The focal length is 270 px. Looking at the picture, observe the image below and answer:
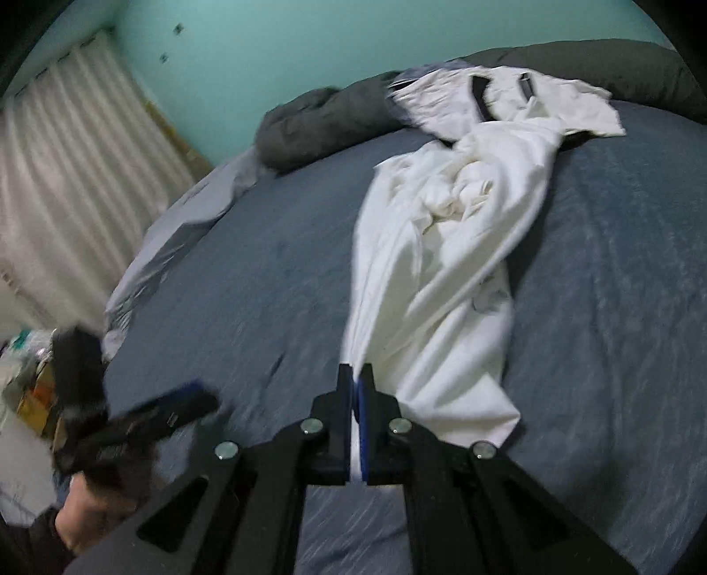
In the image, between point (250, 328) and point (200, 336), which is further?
point (200, 336)

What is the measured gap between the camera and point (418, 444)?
6.9 cm

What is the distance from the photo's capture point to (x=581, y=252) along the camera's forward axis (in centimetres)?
17.5

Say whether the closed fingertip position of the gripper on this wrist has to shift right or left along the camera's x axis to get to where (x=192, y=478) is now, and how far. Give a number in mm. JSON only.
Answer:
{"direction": "left", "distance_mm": 44}

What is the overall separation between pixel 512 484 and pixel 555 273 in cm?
19.7

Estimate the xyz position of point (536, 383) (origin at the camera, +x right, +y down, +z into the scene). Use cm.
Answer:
(12.2, 5.1, 14.5)

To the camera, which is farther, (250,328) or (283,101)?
(283,101)

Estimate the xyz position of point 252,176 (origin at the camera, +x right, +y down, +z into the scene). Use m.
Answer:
(-0.444, -0.579, 1.061)

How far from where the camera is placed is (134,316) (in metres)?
0.730

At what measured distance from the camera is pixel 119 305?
688 mm

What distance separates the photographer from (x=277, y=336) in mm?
306

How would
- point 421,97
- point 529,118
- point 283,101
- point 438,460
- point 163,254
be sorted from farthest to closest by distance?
point 283,101 → point 163,254 → point 421,97 → point 529,118 → point 438,460

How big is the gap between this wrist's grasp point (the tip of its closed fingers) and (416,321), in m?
0.066

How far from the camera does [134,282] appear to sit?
0.723 meters

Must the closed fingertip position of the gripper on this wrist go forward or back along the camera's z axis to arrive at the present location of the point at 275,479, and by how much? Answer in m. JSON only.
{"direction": "back", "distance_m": 0.072}

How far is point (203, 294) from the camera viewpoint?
0.520 metres

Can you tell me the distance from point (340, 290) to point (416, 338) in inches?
5.70

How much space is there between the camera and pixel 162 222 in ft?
3.413

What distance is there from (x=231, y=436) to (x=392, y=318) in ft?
0.702

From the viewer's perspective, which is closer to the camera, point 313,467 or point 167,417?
point 313,467

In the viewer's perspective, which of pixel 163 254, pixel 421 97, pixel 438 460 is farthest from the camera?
pixel 163 254

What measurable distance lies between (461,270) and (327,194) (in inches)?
17.03

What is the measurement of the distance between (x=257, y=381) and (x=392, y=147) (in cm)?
56.8

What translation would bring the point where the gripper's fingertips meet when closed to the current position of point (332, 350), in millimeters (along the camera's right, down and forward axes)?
(-19, 4, 125)

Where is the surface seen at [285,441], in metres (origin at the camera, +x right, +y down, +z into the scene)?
(-0.020, 0.040, 0.072)

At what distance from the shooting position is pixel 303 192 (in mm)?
632

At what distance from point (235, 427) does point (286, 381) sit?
3.13 inches
